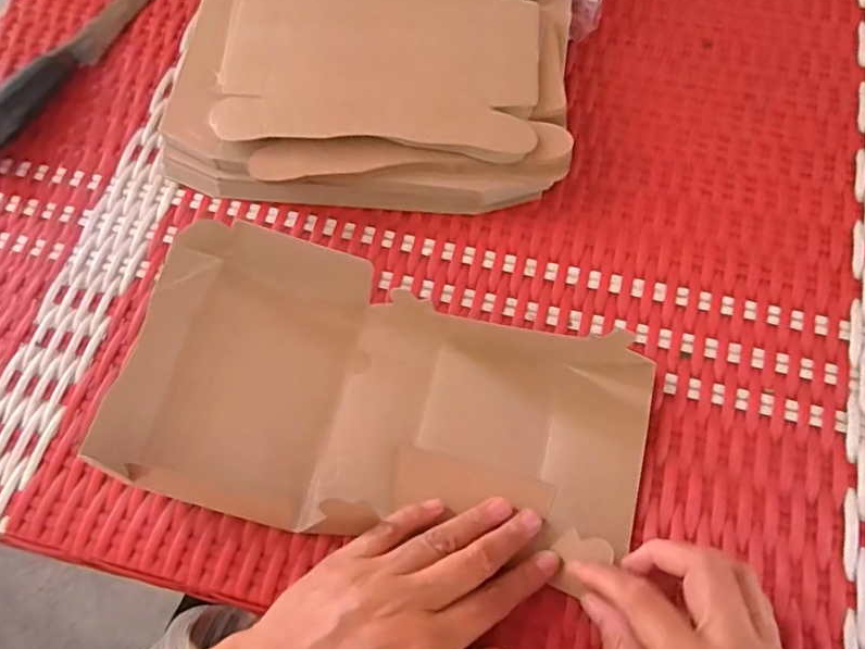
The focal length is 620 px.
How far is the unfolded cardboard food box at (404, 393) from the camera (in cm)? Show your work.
Edges: (128, 353), (637, 502)
True span ≈ 28.7 cm
Span in pixels = √((637 − 128)² + (502 − 353)²) = 530 px
Distance = focal length × true span ÷ span in pixels = 620 × 28.7 ÷ 530 = 33.6 cm
